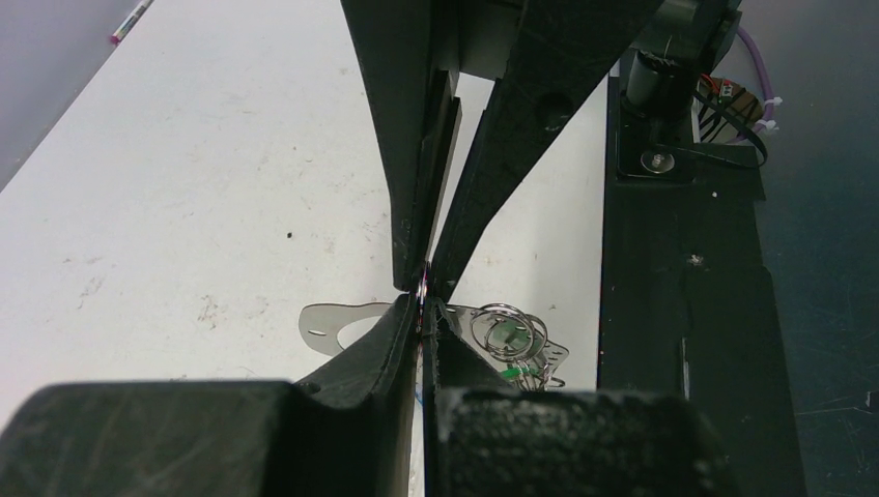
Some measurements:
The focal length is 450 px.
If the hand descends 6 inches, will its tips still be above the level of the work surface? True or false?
True.
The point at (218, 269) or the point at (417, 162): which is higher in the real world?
The point at (417, 162).
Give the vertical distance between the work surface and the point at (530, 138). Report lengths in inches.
About 11.1 inches.
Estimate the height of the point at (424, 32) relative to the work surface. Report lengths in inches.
About 12.0 inches.
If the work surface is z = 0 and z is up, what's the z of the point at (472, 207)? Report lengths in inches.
About 10.3 inches.
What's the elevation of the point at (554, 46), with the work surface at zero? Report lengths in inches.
About 12.0 inches.
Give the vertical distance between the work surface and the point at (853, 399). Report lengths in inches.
About 0.0 inches.
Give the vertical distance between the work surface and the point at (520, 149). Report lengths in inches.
About 11.0 inches.
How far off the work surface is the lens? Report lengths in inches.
About 14.2 inches.
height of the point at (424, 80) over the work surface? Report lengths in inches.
About 11.6 inches.
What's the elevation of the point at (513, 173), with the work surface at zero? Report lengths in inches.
About 10.7 inches.
